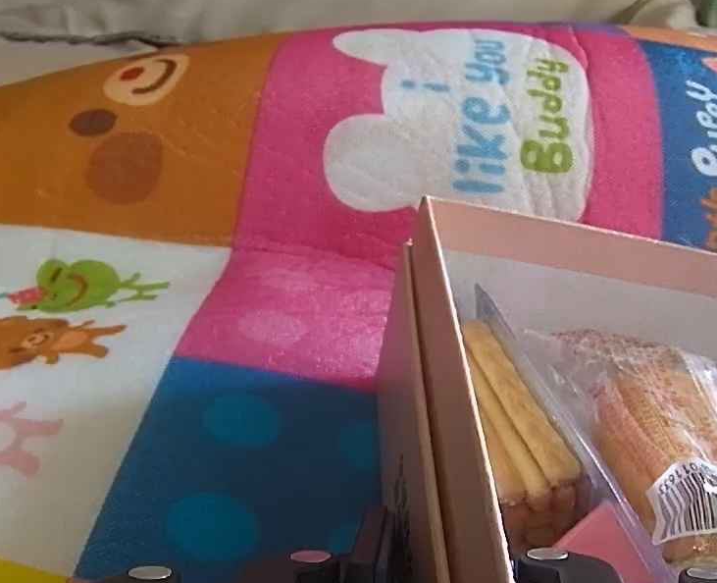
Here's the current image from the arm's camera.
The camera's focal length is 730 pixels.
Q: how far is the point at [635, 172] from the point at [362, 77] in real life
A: 141 mm
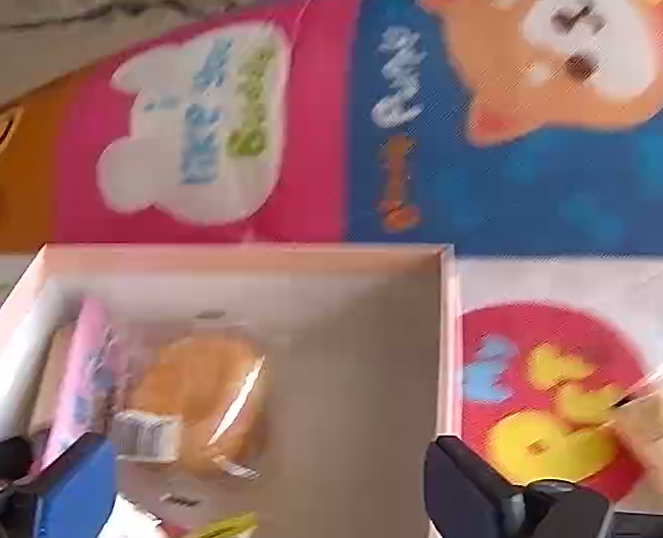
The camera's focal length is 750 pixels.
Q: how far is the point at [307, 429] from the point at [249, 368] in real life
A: 39 mm
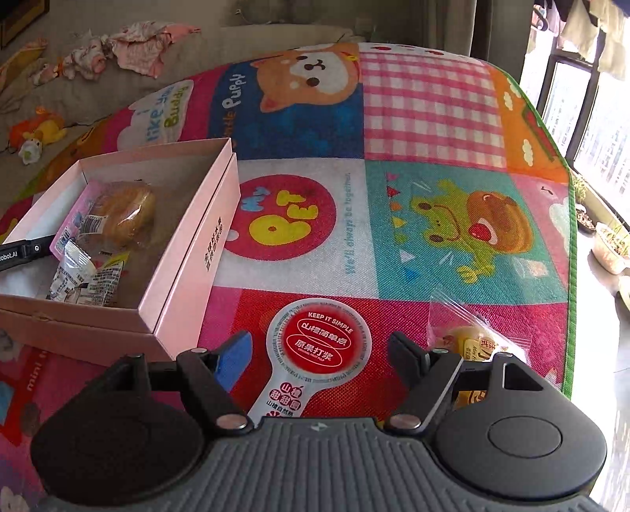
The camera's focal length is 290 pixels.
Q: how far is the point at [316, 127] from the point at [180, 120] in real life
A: 189 mm
